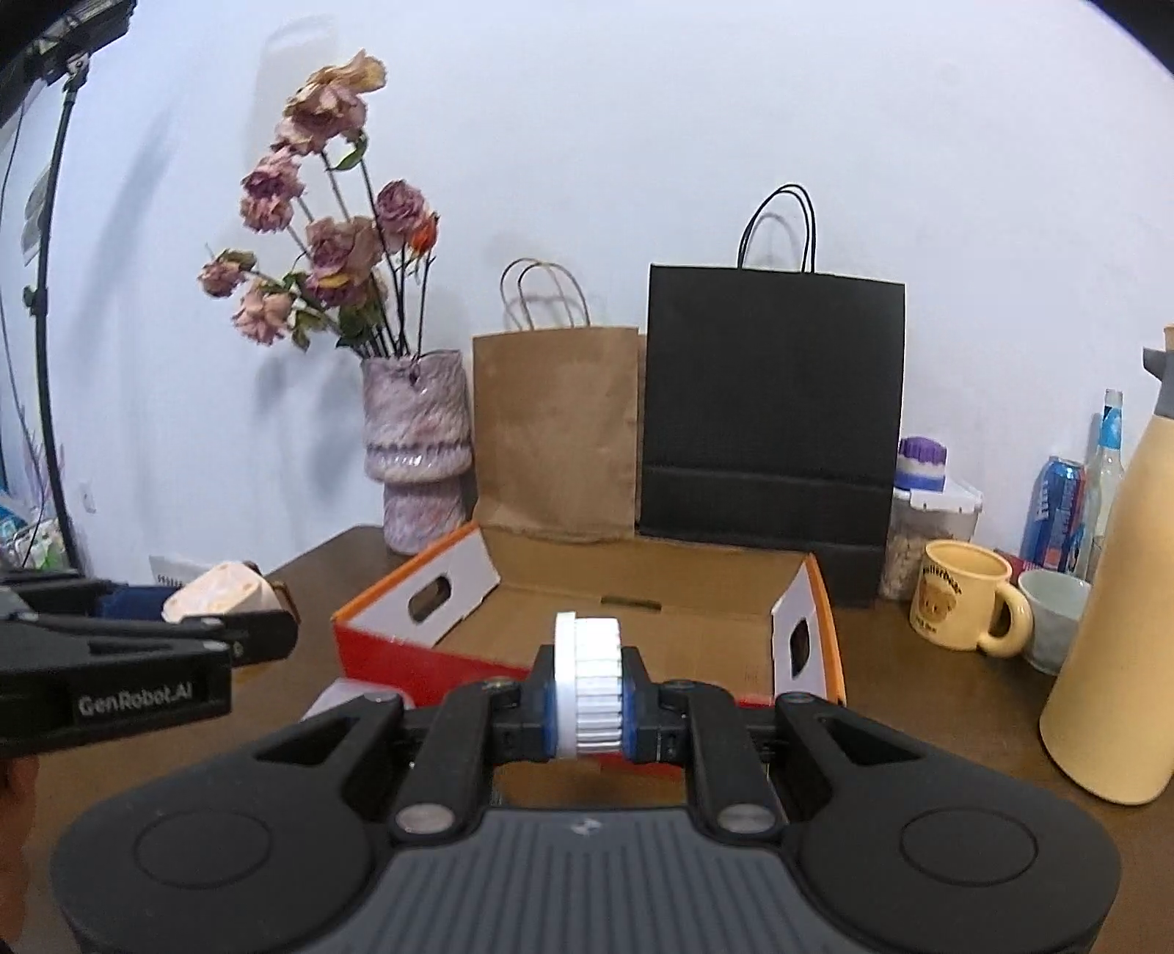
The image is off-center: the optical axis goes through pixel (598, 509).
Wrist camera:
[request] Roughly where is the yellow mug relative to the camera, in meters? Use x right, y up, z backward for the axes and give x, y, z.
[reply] (0.344, -0.069, -0.414)
